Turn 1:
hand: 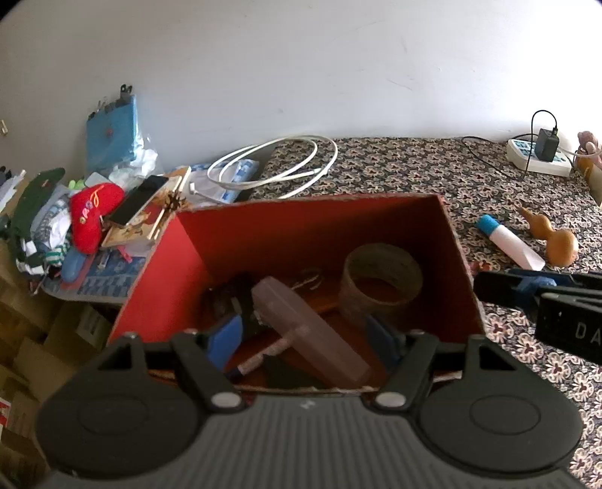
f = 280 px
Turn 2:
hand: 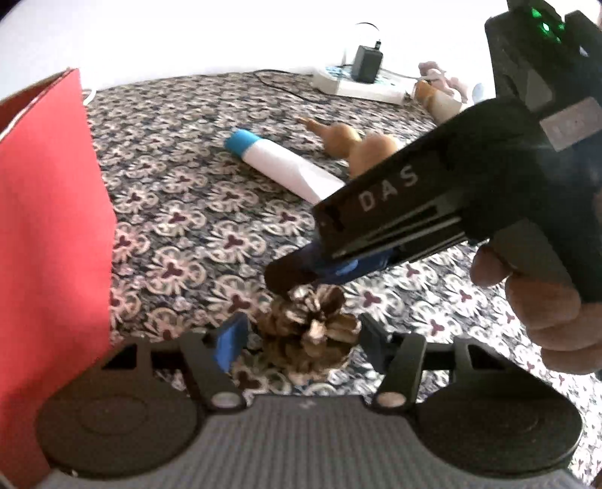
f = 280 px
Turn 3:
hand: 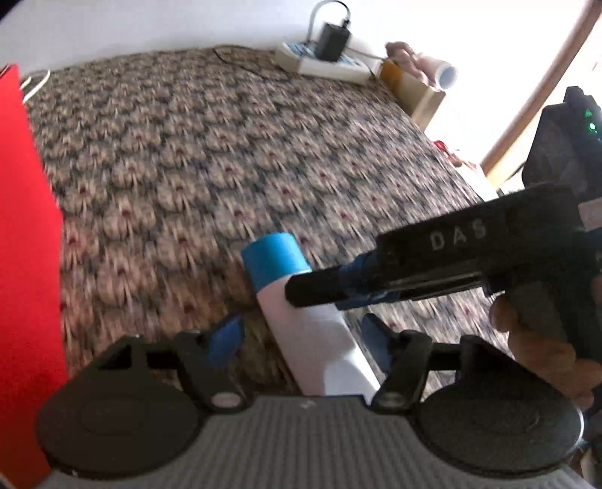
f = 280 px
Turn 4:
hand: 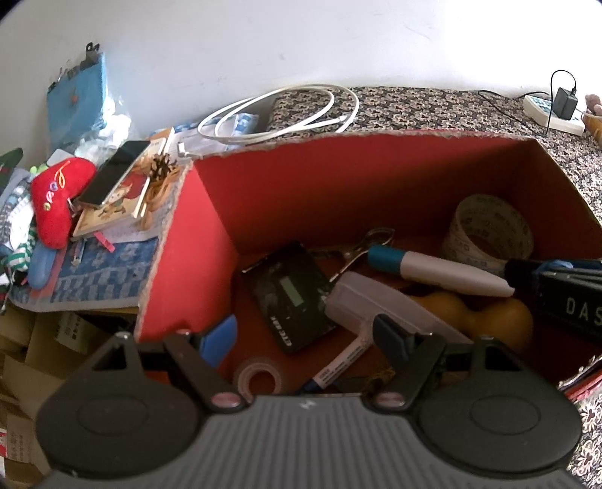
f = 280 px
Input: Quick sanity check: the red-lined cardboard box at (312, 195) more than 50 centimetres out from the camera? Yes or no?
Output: No
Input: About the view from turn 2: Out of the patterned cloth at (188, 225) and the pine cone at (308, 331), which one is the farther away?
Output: The patterned cloth
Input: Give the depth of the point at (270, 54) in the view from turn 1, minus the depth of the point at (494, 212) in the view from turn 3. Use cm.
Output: 43.0 centimetres
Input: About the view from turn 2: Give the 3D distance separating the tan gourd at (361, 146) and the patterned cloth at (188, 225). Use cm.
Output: 15.9 centimetres
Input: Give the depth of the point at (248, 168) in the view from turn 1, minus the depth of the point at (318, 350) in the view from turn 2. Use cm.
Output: 48.6 centimetres
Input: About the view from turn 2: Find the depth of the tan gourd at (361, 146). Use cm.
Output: 23.4 centimetres
